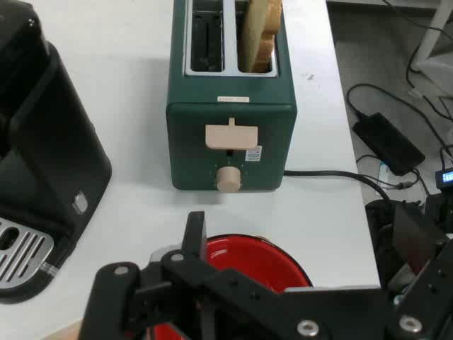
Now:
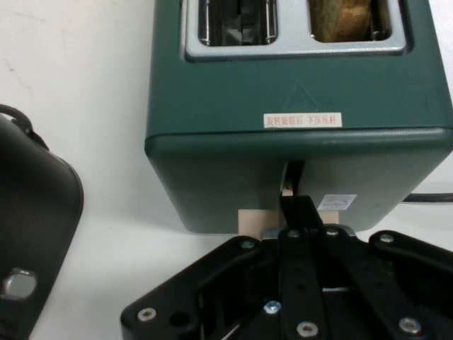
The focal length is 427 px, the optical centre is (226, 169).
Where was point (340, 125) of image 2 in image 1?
[248, 101]
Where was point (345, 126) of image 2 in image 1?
[250, 102]
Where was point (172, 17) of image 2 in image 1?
[178, 59]
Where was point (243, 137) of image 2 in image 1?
[208, 105]
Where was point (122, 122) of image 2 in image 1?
[135, 131]
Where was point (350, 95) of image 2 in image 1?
[253, 91]
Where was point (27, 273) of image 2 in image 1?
[85, 197]
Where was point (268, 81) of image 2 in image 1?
[220, 85]
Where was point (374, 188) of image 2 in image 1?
[269, 141]
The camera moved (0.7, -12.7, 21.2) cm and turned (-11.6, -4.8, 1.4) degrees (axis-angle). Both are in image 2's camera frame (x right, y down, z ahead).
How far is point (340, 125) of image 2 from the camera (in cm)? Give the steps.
In image 1: (248, 101)
Lens distortion: small
Without the rotation = (248, 101) rotated by (11.6, 4.8, -1.4) degrees = (284, 6)
Parallax in y = 6 − 125 = -119 px
Pixels from centre = 6 − 169 = -163 px
Depth = (focal length × move down − pixels from centre × move ahead) / parallax = (427 × (-12.7) − (-163) × 21.2) / (-119) = (-5422.9 − (-3455.6)) / (-119) = -1967.3 / (-119) = 16.5 cm
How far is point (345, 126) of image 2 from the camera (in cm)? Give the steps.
In image 1: (250, 102)
Lens distortion: small
Without the rotation = (250, 102) rotated by (11.6, 4.8, -1.4) degrees = (286, 7)
Parallax in y = 7 − 126 = -119 px
Pixels from centre = 7 − 169 = -162 px
Depth = (focal length × move down − pixels from centre × move ahead) / parallax = (427 × (-12.7) − (-162) × 21.2) / (-119) = (-5422.9 − (-3434.4)) / (-119) = -1988.5 / (-119) = 16.7 cm
